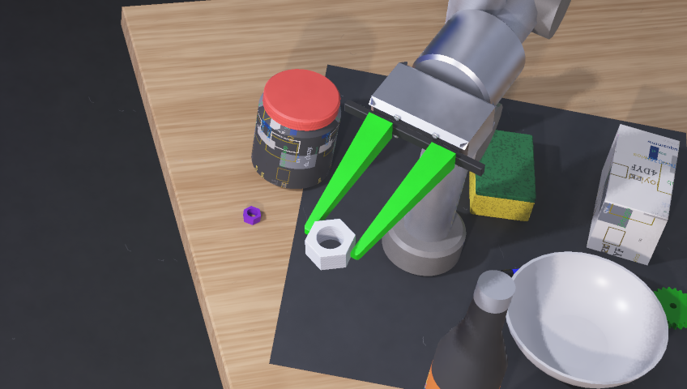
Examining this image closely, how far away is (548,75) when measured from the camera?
1.712 meters

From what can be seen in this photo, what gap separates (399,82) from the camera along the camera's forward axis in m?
1.180

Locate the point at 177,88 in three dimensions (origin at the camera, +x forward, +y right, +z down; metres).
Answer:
(1.610, -0.178, -0.113)

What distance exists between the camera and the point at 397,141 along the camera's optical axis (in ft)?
5.260

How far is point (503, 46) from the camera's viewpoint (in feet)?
3.889

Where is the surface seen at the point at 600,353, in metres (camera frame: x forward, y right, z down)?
(1.440, 0.245, 0.152)

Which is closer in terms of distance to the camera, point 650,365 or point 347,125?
point 650,365

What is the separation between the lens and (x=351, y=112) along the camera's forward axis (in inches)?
46.56

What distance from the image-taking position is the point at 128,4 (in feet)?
10.053

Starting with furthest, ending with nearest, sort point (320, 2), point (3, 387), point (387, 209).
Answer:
1. point (3, 387)
2. point (320, 2)
3. point (387, 209)

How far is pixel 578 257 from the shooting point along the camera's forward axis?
4.824 ft

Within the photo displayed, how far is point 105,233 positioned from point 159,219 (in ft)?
0.330

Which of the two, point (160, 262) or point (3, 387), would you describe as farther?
point (160, 262)

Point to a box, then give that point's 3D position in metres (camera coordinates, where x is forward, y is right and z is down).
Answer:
[633,194], at (1.497, 0.288, 0.000)

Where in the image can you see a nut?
(330,255)

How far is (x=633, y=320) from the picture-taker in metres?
1.457

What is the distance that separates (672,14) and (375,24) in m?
0.373

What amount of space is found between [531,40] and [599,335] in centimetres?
43.0

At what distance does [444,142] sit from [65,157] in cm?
170.3
